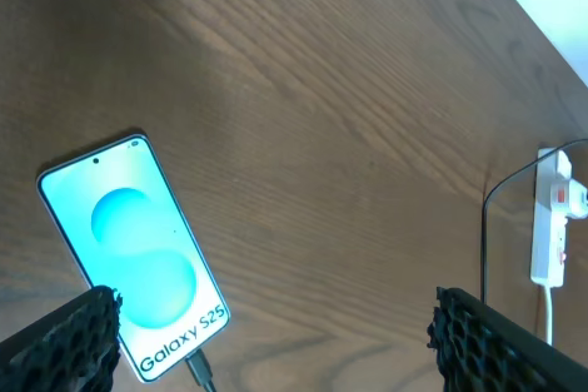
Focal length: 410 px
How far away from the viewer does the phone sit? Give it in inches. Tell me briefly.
9.7 inches or so.
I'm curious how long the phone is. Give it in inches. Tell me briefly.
About 5.7 inches, I think.
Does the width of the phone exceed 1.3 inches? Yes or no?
yes
